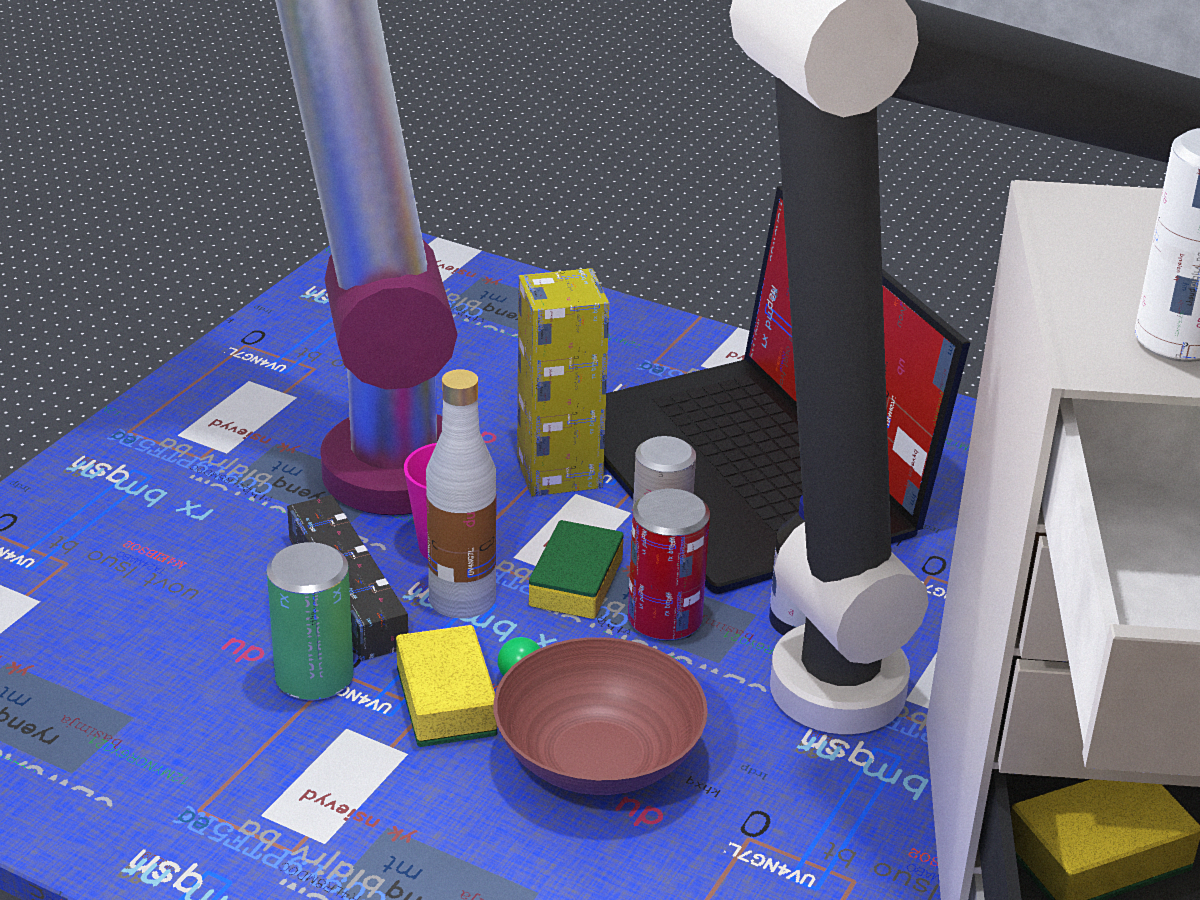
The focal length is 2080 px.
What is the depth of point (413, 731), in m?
1.709
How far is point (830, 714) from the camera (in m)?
1.705
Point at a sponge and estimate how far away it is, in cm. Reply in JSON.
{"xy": [446, 685], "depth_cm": 170.0}
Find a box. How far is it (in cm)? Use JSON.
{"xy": [366, 577], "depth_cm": 181.2}
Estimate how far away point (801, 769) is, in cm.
168.5
